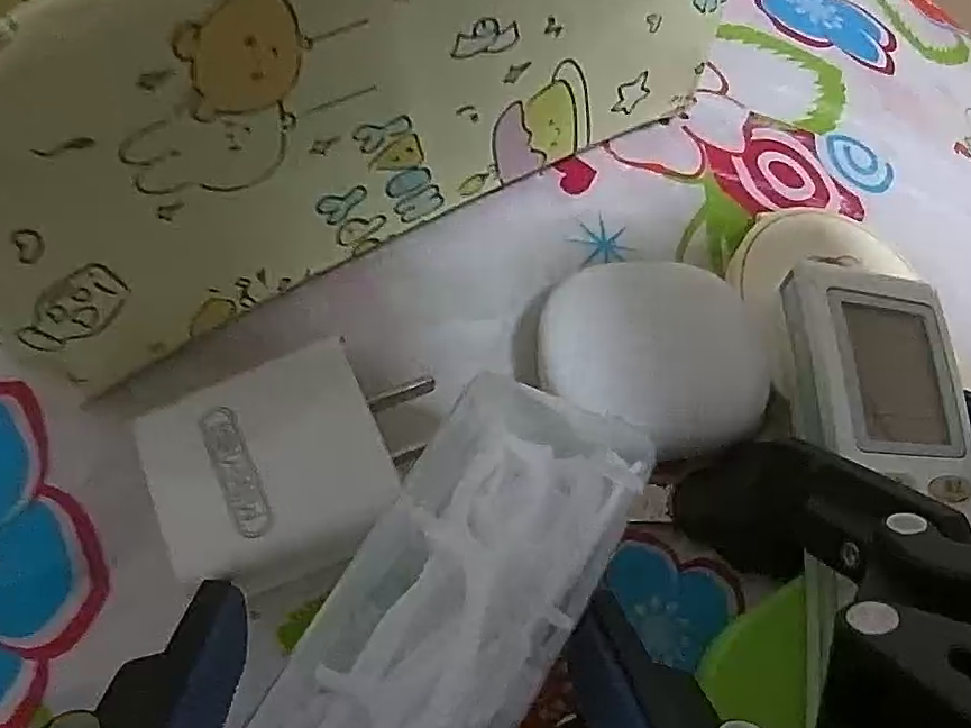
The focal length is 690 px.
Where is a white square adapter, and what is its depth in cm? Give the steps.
Position in the image: (271, 472)
Edges: (160, 521), (379, 431)
Span in pixels = sqrt((379 - 160)^2 + (521 - 431)^2) = 237 px
Physical span ≈ 4.5 cm
Depth = focal length * physical span / span in pixels = 690 * 4.5 / 237 = 13.1 cm
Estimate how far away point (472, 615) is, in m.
0.09
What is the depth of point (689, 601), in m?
0.14
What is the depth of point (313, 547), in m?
0.12
